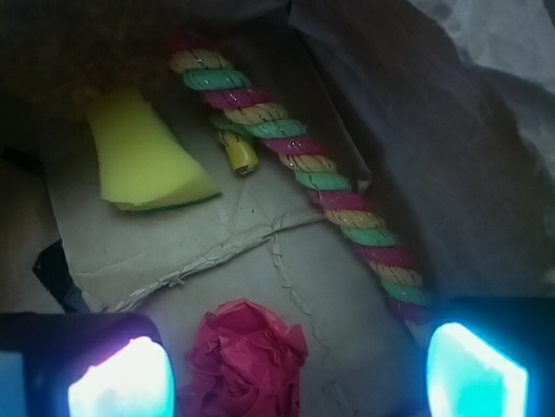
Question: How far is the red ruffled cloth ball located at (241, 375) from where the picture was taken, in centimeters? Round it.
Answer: Estimated at 13 centimeters.

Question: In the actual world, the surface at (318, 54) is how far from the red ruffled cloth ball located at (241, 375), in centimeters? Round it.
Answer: Best guess: 16 centimeters.

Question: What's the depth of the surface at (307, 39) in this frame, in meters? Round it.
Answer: It's roughly 0.19 meters from the lens.

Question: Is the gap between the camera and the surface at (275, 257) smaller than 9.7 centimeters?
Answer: No

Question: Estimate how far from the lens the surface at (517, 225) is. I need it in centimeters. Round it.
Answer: Depth: 13 centimeters.

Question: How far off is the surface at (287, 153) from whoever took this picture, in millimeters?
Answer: Looks like 160 millimeters.

